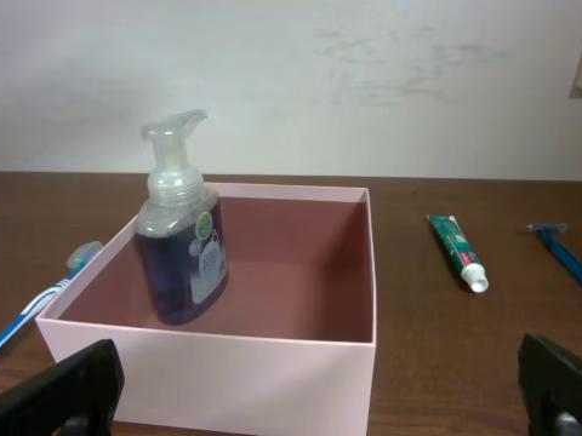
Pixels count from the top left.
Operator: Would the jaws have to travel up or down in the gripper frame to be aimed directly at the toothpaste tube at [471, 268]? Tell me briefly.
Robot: You'd move down.
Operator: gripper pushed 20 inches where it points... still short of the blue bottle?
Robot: no
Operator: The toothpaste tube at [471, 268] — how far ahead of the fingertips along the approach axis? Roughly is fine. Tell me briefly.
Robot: It's 10 inches.
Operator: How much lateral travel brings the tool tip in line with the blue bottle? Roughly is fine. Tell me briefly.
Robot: Around 4 inches to the left.
